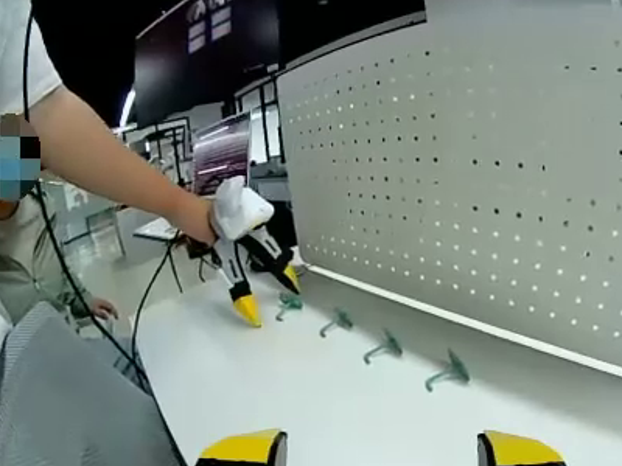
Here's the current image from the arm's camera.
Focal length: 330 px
Q: Guess how far the hooks at pixel (450, 373) is from the lens. Answer in cm.
A: 29.2
Q: Guess how far pixel (173, 198) is from the lens. Answer in cm.
A: 43.9
Q: Guess how far pixel (176, 140) is from the lens. Answer in cm.
A: 405.4
Q: Guess how far the dark screen at pixel (204, 30) is from the lens. Answer in cm.
A: 73.1
